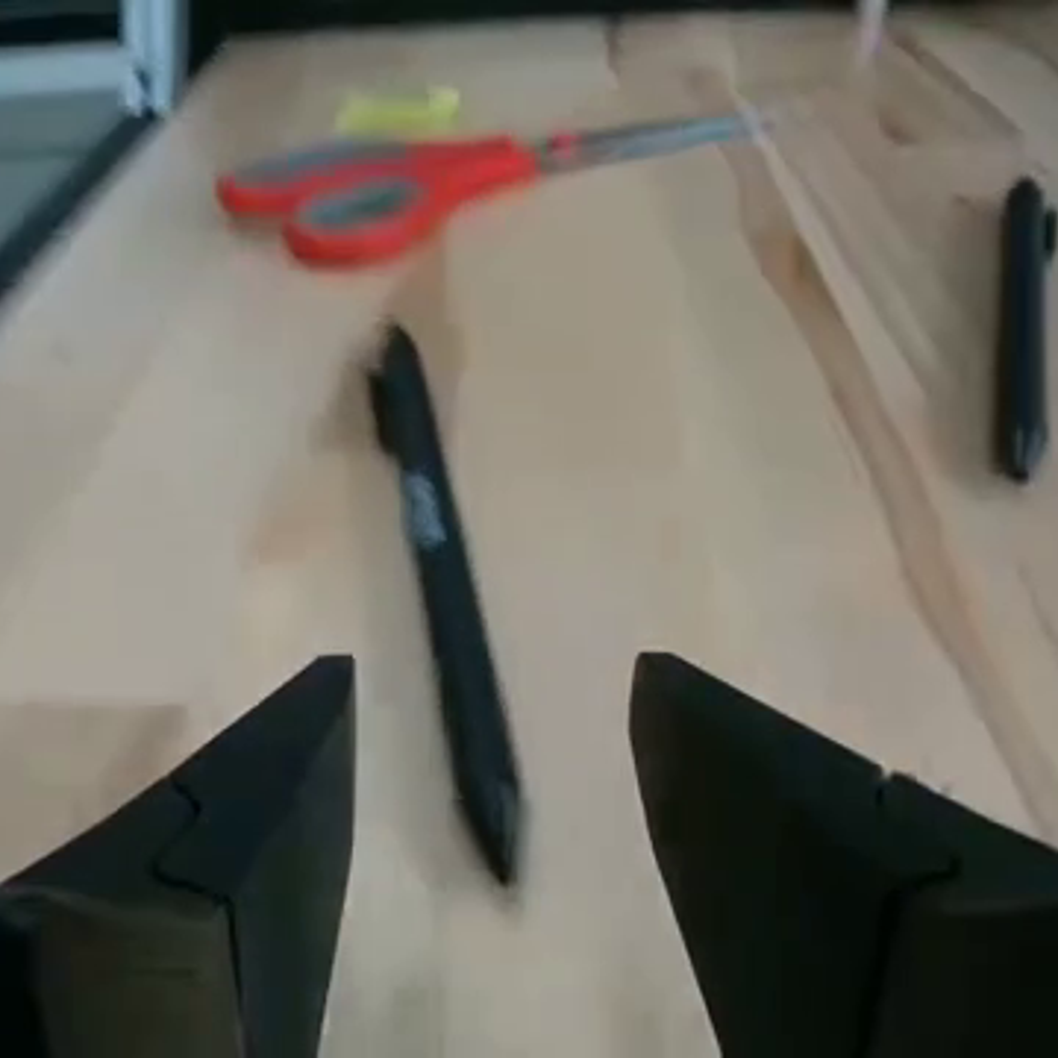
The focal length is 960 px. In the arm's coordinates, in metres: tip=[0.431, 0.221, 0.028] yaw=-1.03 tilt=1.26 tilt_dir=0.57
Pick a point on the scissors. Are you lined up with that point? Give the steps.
Scissors: at (362, 195)
Spot straight below the gripper: (518, 848)
Offset right in the image: about -0.029 m
Offset up in the image: about 0.218 m
Image right, in the arm's axes = (cos(yaw), sin(yaw)) = (cos(-1.03), sin(-1.03)) = (0.515, -0.857)
Image up, in the arm's axes = (-sin(yaw), cos(yaw)) = (0.857, 0.515)
Move = offset right * image right + offset up * image up = -0.029 * (0.515, -0.857) + 0.218 * (0.857, 0.515) = (0.172, 0.137) m
Goal = tip + move = (0.431, 0.221) + (0.172, 0.137) = (0.603, 0.358) m
Length of the move = sqrt(0.172^2 + 0.137^2) = 0.220 m
Lined up (within 0.02 m)? 0.220 >= 0.02, so no
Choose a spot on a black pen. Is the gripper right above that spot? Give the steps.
Black pen: at (395, 383)
Spot straight below the gripper: (518, 848)
Offset right in the image: about -0.017 m
Offset up in the image: about 0.113 m
Image right, in the arm's axes = (cos(yaw), sin(yaw)) = (cos(-1.03), sin(-1.03)) = (0.515, -0.857)
Image up, in the arm's axes = (-sin(yaw), cos(yaw)) = (0.857, 0.515)
Move = offset right * image right + offset up * image up = -0.017 * (0.515, -0.857) + 0.113 * (0.857, 0.515) = (0.088, 0.073) m
Goal = tip + move = (0.431, 0.221) + (0.088, 0.073) = (0.519, 0.294) m
Length of the move = sqrt(0.088^2 + 0.073^2) = 0.114 m
Lined up (within 0.02 m)? 0.114 >= 0.02, so no
